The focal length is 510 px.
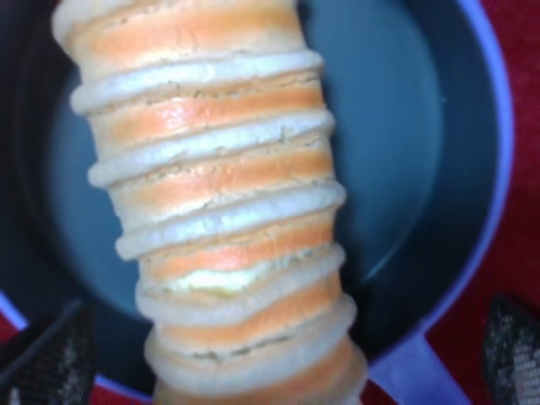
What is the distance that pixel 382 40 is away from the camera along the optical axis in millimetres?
159

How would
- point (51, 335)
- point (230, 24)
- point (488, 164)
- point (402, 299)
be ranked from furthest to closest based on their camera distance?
point (402, 299)
point (488, 164)
point (230, 24)
point (51, 335)

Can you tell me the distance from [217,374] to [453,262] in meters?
0.078

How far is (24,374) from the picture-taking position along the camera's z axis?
0.085 metres

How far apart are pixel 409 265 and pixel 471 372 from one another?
0.251 ft

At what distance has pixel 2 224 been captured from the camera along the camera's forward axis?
0.147 m

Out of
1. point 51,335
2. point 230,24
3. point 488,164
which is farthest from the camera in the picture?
point 488,164

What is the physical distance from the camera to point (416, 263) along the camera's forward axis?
0.168 m

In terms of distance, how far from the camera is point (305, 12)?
0.153 m

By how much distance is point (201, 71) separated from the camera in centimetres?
11.2

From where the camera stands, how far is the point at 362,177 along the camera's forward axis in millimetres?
174

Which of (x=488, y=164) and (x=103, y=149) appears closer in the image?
(x=103, y=149)

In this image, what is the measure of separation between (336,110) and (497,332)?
0.084 m

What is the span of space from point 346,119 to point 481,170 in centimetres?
4.4

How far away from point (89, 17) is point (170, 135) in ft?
0.101

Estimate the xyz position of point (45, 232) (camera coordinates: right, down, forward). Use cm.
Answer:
(-7.1, 0.9, 16.3)

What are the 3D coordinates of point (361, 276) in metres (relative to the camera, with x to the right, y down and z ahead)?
(0.032, 0.026, 0.185)

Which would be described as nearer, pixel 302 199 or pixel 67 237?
pixel 302 199

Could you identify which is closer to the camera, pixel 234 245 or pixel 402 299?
pixel 234 245

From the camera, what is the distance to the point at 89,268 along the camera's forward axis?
17.1 cm

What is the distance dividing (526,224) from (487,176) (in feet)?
0.198

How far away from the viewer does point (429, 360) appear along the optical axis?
6.46 inches

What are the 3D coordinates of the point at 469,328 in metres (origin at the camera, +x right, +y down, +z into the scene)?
(0.079, 0.050, 0.207)
